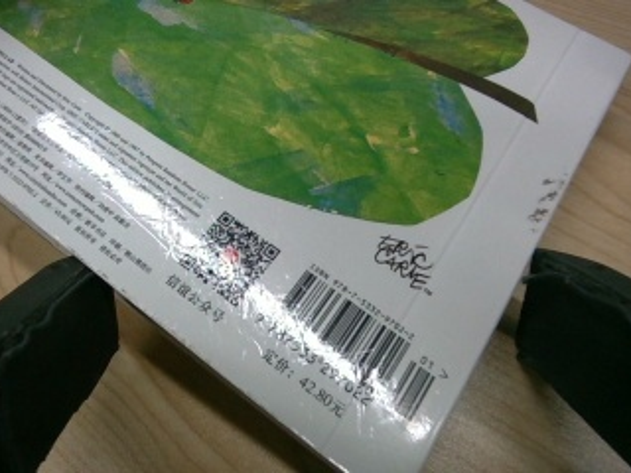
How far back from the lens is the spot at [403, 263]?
3.6 inches, roughly.
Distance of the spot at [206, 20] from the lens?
Close to 4.5 inches.
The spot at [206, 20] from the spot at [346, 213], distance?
Close to 2.7 inches.
